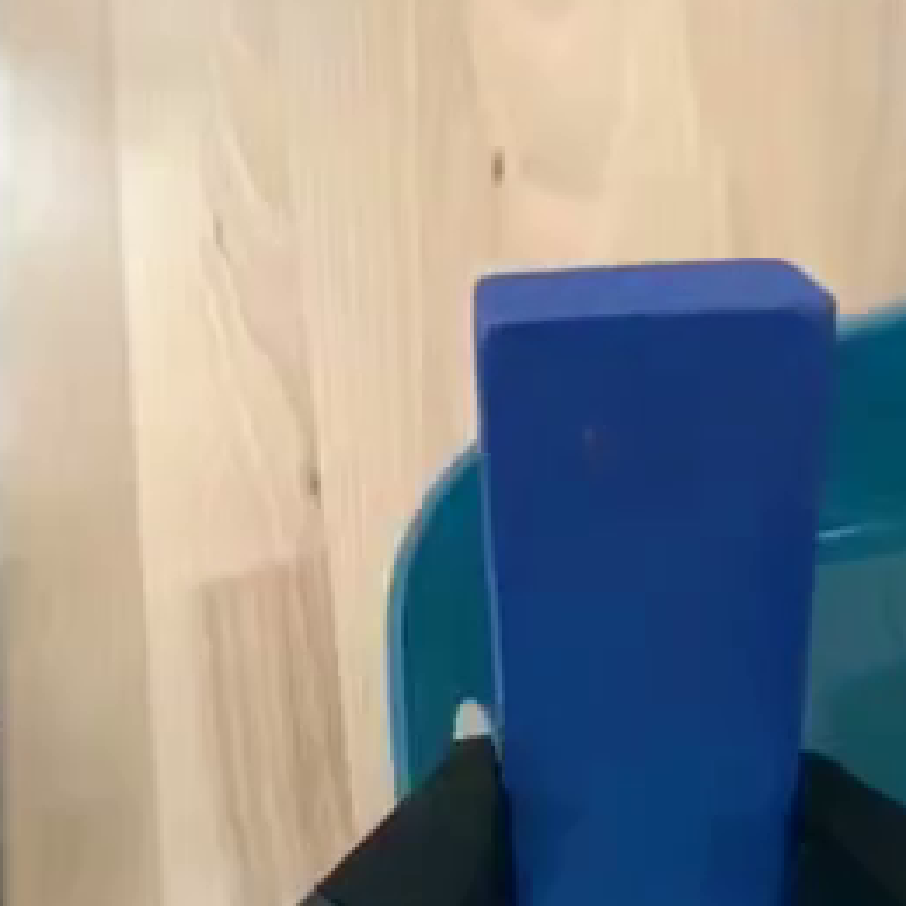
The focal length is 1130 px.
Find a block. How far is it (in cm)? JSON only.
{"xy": [653, 364], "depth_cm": 7.5}
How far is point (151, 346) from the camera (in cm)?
26.0
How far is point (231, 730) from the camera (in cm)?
23.1
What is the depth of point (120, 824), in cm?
23.7
